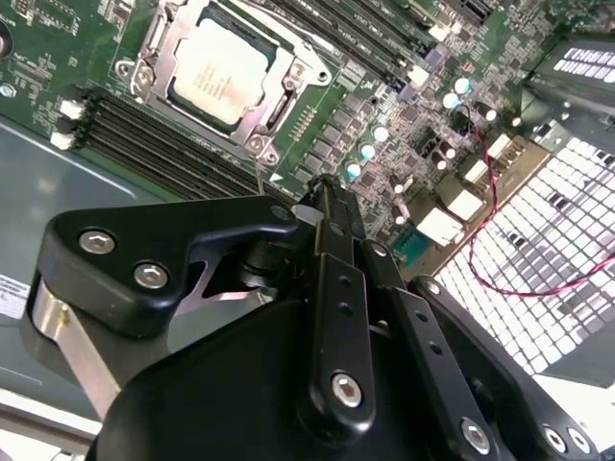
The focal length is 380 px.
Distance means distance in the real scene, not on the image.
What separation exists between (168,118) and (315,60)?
0.091 m

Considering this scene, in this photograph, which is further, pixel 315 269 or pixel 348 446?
pixel 315 269

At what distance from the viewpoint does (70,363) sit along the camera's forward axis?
73mm

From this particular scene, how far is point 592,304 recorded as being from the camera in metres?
0.139

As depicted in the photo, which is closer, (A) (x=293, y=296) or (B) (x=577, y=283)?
(A) (x=293, y=296)

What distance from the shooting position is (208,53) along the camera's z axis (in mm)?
199

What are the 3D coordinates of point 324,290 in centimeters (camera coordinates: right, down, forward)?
(0.4, 1.4, 8.5)

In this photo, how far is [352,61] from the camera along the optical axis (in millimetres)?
207

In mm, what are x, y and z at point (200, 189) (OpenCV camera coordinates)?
(-68, -24, 245)

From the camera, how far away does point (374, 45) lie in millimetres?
201

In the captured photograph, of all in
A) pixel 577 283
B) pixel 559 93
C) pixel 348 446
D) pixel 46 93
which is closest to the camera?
pixel 348 446

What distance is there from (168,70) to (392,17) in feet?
0.398

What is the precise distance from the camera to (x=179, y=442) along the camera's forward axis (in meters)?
0.051

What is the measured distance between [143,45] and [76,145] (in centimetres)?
7.0

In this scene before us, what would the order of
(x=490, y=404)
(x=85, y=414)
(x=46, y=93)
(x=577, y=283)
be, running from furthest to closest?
(x=46, y=93), (x=577, y=283), (x=85, y=414), (x=490, y=404)

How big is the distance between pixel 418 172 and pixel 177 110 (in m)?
0.150

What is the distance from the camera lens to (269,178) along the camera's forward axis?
0.794ft

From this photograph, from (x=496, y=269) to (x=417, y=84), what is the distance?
10.3cm

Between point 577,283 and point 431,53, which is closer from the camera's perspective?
point 577,283

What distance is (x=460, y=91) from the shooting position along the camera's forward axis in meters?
0.206

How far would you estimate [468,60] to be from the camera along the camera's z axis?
206 mm

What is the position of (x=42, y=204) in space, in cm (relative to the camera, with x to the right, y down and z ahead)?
(-13.6, -1.2, 19.5)

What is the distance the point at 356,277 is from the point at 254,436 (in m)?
0.049
